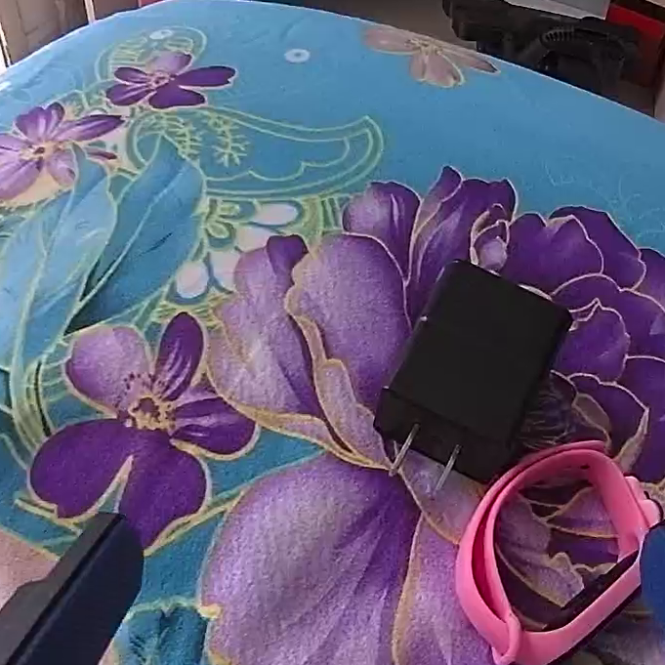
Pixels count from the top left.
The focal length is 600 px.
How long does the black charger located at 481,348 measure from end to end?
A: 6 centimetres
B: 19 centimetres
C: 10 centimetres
A
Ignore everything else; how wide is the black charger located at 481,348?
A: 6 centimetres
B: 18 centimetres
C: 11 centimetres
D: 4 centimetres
D
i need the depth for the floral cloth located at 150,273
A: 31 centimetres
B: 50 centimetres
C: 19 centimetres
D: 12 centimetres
C
